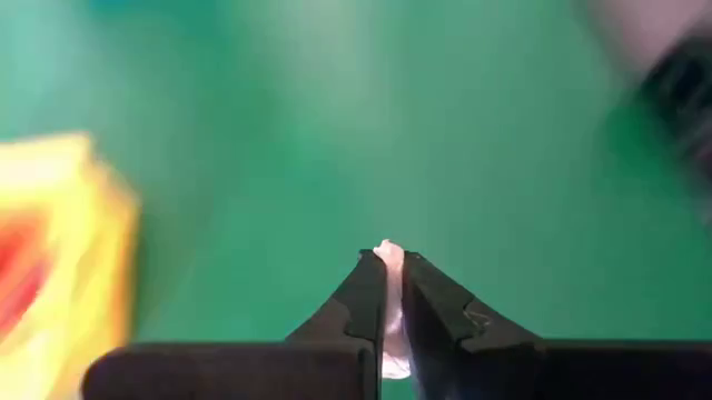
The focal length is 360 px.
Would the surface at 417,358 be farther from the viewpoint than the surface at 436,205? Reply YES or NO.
NO
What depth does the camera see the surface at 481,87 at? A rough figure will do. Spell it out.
two hundred twenty-seven millimetres
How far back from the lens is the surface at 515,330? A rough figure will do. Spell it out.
sixty-two millimetres
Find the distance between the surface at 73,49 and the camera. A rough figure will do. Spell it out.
two hundred fifty-five millimetres
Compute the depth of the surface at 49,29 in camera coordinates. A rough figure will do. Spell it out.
two hundred sixty-three millimetres
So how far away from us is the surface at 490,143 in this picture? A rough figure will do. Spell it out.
two hundred twelve millimetres
